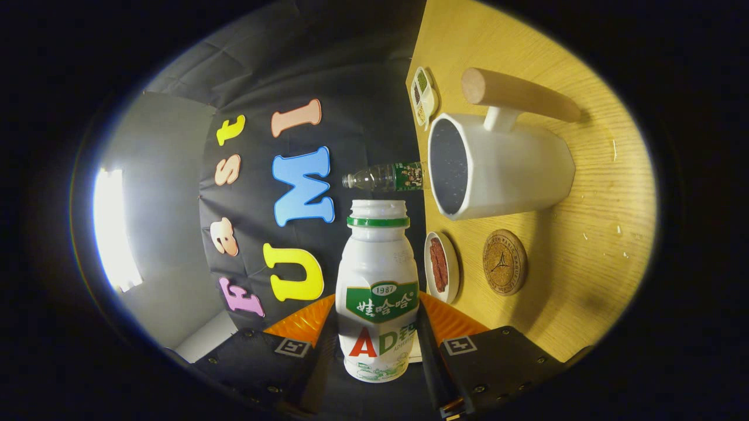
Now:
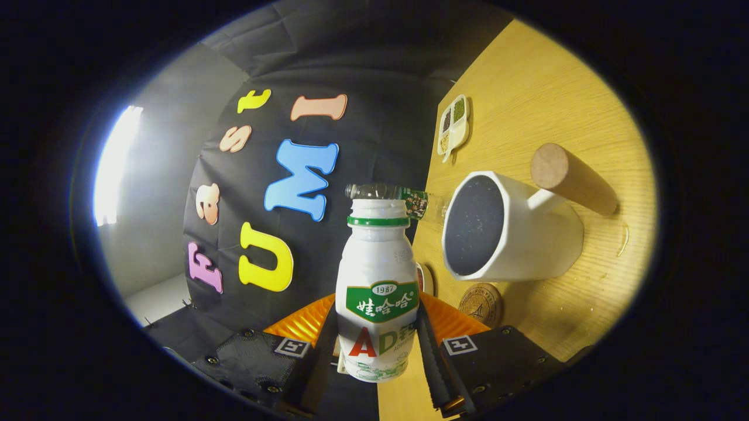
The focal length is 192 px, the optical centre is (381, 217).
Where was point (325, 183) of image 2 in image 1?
[327, 185]
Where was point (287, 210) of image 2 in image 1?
[299, 220]
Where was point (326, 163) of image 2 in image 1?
[321, 166]
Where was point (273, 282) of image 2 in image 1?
[308, 292]
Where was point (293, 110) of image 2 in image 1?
[273, 127]
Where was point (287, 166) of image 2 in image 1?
[286, 181]
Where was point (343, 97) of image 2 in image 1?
[315, 101]
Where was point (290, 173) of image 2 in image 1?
[291, 186]
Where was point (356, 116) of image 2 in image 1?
[333, 115]
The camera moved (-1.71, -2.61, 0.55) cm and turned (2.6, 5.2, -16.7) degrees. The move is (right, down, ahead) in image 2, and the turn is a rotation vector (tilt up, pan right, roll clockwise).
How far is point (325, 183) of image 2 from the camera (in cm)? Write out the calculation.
Match in image 1: (327, 185)
Lens distortion: small
With the camera's turn undone = (327, 185) rotated by (-2.6, -5.2, 16.7) degrees = (319, 176)
Disparity in y = 176 - 183 = -7 px, too small to triangulate
Depth by eye ≈ 69.8 cm
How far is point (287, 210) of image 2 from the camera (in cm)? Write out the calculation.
Match in image 1: (299, 220)
Lens distortion: too large to triangulate
Depth by eye ≈ 69.9 cm
